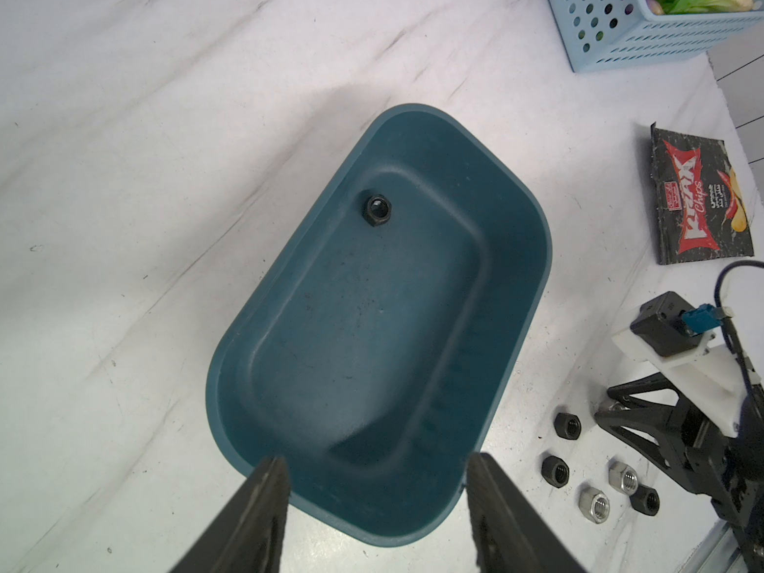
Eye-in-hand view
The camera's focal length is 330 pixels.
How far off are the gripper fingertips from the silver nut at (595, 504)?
Estimated at 32.9 cm.
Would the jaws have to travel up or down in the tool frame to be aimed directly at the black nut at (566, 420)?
It's down in the gripper's frame.
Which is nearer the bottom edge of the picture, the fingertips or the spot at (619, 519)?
The spot at (619, 519) is nearer the bottom of the picture than the fingertips.
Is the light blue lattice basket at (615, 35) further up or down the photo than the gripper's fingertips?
In the photo, the light blue lattice basket at (615, 35) appears further up.
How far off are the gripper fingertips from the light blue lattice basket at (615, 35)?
Estimated at 44.9 cm.
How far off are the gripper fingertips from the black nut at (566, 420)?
Estimated at 28.5 cm.
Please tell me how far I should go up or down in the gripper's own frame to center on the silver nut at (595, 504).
The gripper should go 22.2 cm down.
